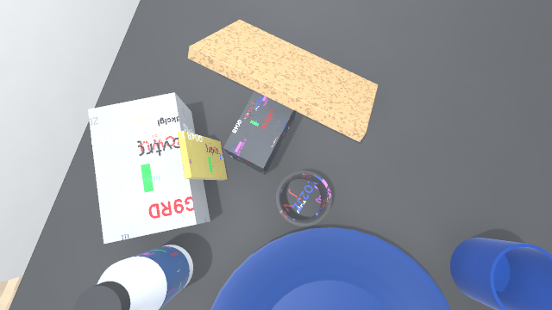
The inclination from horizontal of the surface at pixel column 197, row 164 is 72 degrees.
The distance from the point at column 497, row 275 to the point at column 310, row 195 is 8.3 inches.
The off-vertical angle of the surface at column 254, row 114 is 90 degrees.
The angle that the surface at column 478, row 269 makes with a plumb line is 0 degrees.
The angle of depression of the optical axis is 81 degrees.
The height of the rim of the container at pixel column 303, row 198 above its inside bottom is 1.5 inches.
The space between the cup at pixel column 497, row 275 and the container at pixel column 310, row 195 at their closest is 5.7 inches.
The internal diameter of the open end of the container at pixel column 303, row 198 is 1.9 inches.
